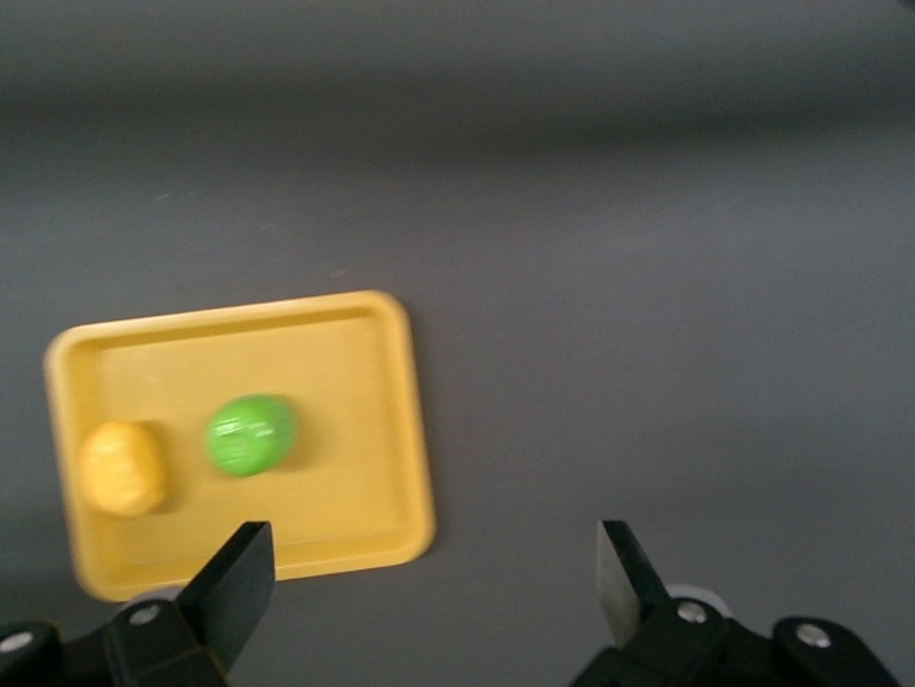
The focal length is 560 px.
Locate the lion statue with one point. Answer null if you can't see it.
null
